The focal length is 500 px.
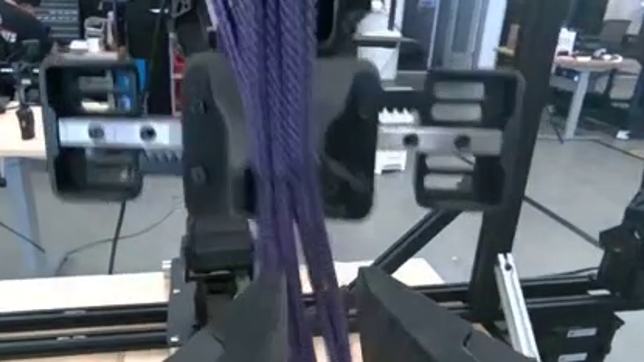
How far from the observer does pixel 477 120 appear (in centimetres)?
21.0

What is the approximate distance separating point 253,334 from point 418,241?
584 mm

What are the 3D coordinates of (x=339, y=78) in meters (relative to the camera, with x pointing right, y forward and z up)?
(0.005, 0.177, 0.035)

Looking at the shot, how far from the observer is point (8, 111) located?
193.3 cm

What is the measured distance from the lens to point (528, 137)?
61.0 cm

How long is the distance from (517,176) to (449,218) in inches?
3.81

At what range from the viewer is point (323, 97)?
17.4cm

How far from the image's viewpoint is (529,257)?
9.065 feet

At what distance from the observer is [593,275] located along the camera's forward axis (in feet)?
2.660

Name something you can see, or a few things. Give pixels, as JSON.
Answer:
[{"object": "cable", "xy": [283, 139]}]

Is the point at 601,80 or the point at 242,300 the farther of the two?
the point at 601,80

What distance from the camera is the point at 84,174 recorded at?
201mm

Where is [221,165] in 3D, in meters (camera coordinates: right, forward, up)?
(-0.036, 0.178, 0.005)

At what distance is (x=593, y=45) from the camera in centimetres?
479.6

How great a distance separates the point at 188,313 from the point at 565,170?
4.125 m

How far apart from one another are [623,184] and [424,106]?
4312 mm

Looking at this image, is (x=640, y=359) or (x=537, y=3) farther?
(x=640, y=359)

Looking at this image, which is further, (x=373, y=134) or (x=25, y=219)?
(x=25, y=219)
